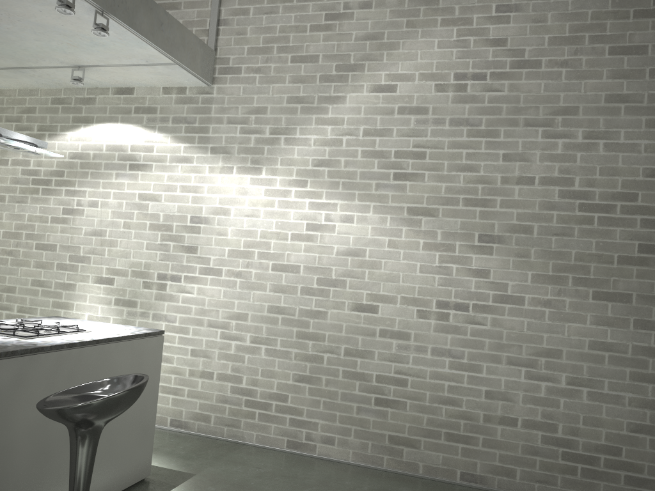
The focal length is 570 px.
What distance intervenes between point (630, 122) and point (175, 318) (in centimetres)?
387

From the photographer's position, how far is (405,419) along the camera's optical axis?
4.29m

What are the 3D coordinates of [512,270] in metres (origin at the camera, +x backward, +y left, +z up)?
(-4.14, -1.35, -0.18)

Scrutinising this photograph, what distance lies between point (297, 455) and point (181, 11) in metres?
3.96

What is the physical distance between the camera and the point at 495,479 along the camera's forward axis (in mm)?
4077

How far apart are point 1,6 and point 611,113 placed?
4195 mm

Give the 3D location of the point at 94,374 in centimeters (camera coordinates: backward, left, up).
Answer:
(-316, 130, -72)

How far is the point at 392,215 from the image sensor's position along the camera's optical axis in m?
4.43

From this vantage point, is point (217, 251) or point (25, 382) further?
point (217, 251)

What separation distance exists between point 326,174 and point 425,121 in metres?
0.89

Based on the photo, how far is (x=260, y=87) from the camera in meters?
4.83

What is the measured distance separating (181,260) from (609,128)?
352 centimetres

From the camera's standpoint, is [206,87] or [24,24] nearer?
[24,24]

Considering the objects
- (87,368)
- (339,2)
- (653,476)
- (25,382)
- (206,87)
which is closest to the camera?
(25,382)

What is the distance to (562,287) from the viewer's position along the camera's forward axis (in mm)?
4040

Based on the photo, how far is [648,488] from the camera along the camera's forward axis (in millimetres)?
3800

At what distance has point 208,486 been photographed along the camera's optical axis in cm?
370

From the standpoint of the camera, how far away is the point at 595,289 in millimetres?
3975

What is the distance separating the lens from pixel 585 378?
3.95 metres

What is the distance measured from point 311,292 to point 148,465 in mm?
1715

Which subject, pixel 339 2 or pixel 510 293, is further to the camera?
pixel 339 2

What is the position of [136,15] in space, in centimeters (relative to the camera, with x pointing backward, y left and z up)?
(-391, 132, 159)

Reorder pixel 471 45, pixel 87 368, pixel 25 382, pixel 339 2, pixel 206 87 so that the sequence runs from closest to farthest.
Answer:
pixel 25 382 < pixel 87 368 < pixel 471 45 < pixel 339 2 < pixel 206 87
